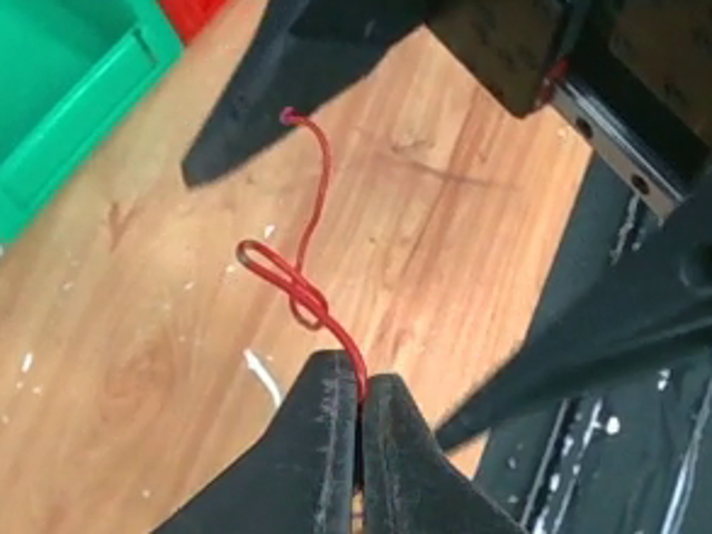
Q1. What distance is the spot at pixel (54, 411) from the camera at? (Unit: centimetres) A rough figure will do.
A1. 47

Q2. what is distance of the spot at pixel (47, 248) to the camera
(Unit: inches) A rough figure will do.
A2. 19

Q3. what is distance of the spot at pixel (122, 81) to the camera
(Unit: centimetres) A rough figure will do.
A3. 46

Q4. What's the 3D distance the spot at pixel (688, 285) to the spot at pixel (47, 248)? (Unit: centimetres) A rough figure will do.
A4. 35

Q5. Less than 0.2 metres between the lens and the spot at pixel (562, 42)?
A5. No

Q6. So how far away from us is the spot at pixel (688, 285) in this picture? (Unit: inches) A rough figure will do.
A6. 8

